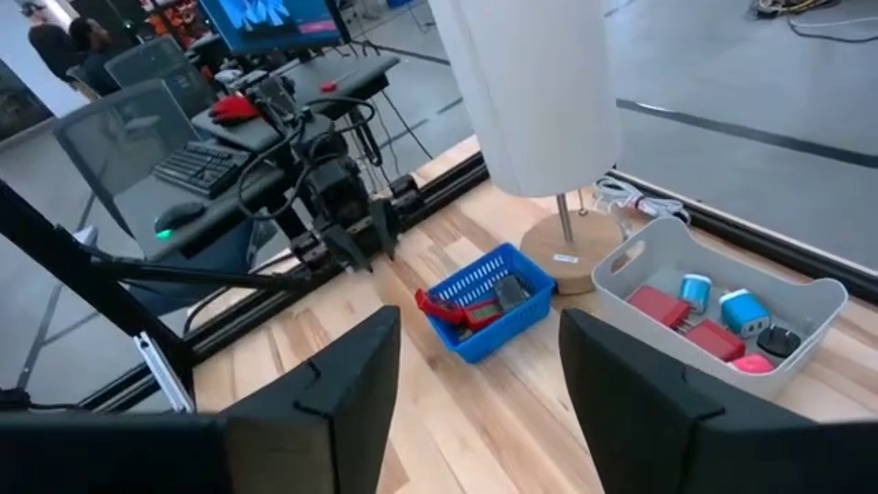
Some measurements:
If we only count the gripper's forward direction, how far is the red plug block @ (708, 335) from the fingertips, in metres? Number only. 0.299
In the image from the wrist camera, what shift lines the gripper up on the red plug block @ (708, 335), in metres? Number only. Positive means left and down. [-0.265, 0.187]
